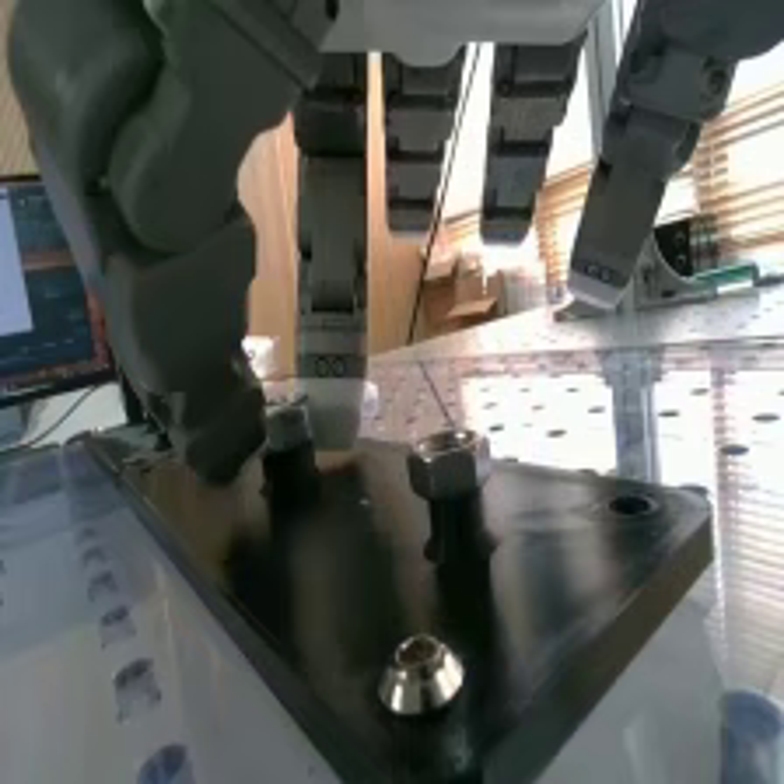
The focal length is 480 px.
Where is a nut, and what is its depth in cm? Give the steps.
Position in the image: (446, 463)
Endpoints: (407, 465), (488, 465)
Size in the image = 488 - 407 = 81 px
Actual size ≈ 1.3 cm
Depth = focal length × actual size / size in the image = 480 × 1.3 / 81 = 7.7 cm
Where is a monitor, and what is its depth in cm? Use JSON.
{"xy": [54, 337], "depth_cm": 89.8}
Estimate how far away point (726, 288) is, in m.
0.422
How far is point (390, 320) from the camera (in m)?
3.422
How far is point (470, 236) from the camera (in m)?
3.514
